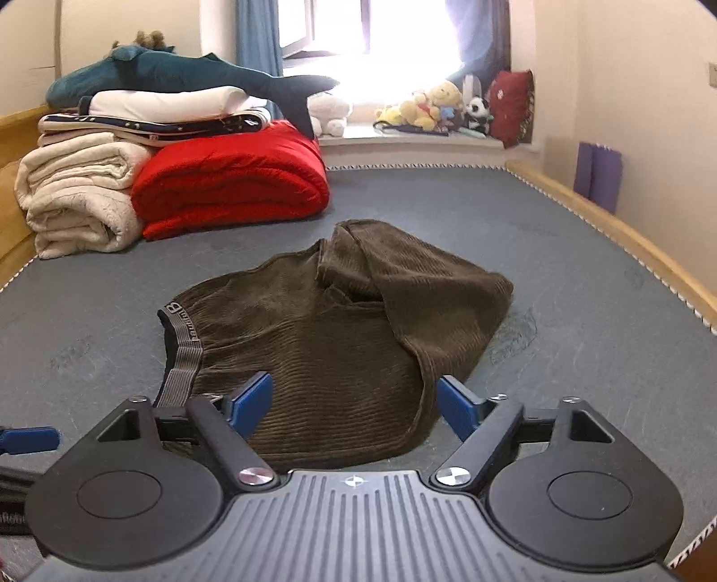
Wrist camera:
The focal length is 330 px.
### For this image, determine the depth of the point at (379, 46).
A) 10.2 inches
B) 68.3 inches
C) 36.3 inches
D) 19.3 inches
B)

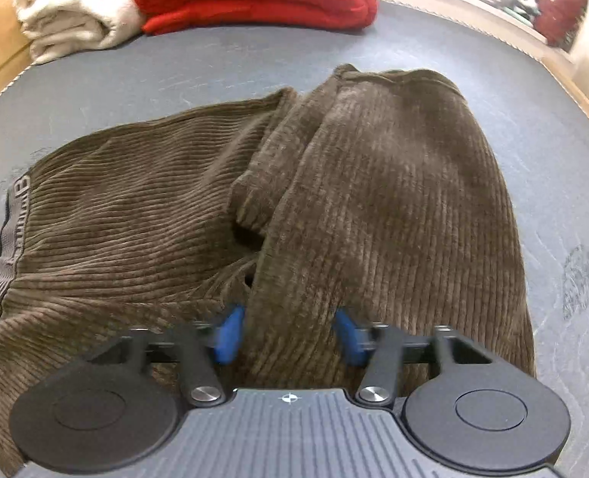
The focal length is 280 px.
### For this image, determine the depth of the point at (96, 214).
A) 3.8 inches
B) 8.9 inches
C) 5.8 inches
B)

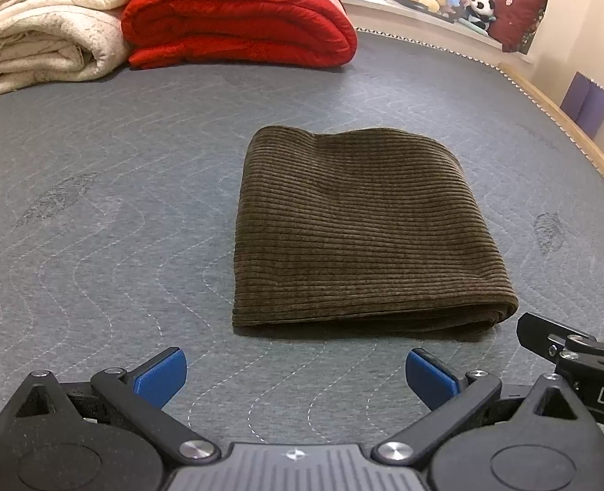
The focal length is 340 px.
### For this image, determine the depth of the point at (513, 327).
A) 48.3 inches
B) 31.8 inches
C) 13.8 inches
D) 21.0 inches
C)

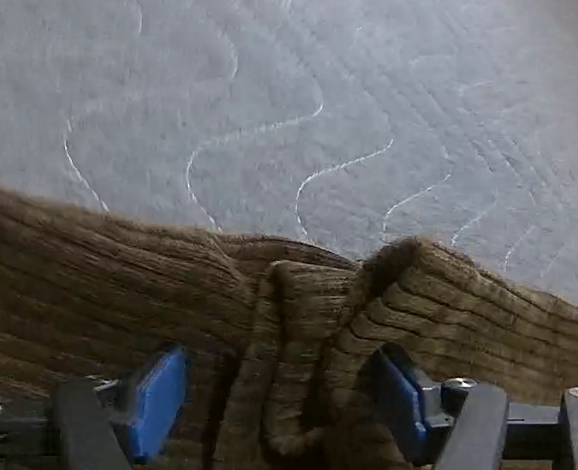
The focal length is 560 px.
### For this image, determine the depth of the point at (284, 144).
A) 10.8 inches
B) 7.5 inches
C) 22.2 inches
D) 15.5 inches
A)

